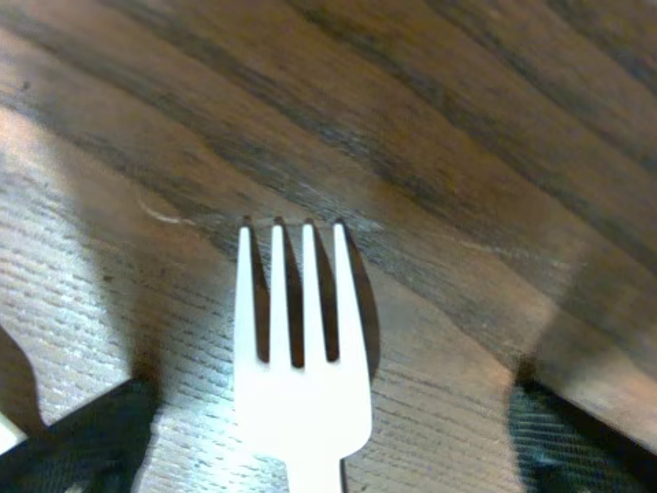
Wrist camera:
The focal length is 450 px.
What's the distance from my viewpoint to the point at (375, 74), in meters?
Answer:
0.062
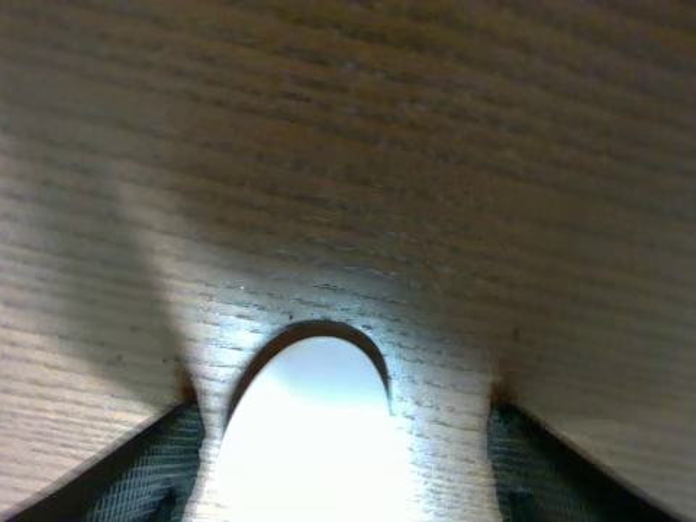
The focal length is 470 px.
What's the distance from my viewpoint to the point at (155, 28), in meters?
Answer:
0.061
